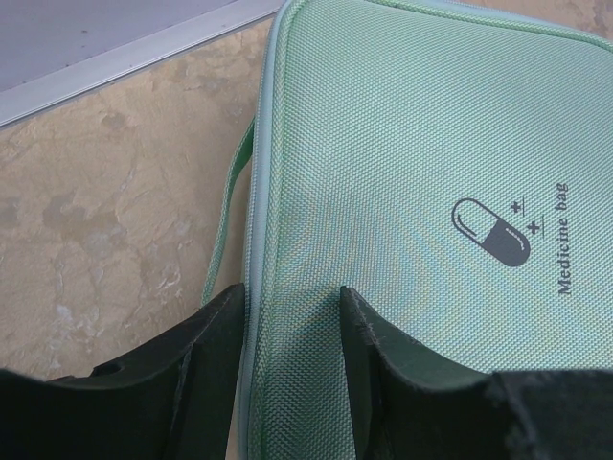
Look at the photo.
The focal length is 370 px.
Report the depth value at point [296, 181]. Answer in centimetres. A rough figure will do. 16
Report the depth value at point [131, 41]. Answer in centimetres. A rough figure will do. 25
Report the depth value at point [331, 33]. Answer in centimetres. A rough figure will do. 18
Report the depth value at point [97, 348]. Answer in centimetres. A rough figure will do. 20
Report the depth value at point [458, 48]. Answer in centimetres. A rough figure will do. 19
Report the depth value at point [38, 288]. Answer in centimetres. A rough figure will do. 20
